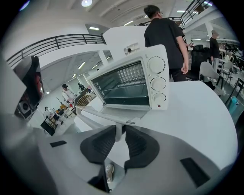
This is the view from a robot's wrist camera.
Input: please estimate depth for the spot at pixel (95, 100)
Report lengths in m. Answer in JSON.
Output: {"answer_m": 0.668}
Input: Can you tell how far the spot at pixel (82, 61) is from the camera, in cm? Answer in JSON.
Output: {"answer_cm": 290.2}
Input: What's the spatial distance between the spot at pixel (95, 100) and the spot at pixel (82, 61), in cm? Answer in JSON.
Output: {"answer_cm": 388.5}
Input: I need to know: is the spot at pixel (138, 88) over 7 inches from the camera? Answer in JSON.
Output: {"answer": true}
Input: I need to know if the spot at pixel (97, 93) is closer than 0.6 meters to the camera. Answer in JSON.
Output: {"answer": true}
